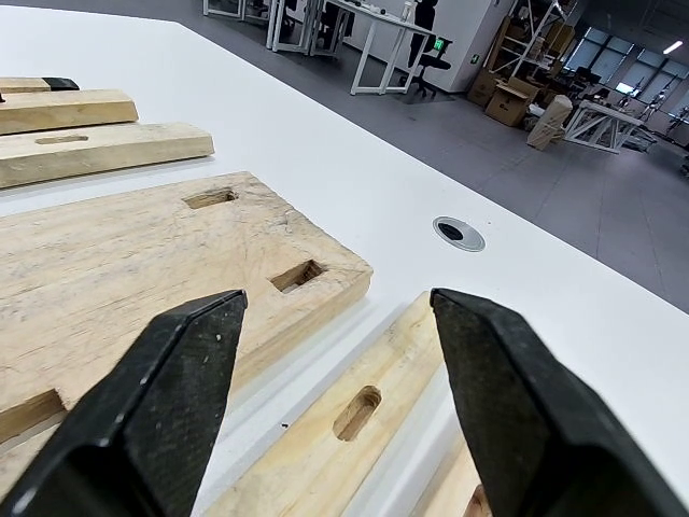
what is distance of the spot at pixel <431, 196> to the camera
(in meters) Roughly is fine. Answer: 0.39
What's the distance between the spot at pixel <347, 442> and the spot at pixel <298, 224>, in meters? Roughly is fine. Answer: 0.15
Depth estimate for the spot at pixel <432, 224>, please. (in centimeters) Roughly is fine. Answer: 34
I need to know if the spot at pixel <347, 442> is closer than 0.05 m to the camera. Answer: Nope
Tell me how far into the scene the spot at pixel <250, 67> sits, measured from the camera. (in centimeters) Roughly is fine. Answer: 55
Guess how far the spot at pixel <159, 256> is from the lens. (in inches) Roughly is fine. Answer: 7
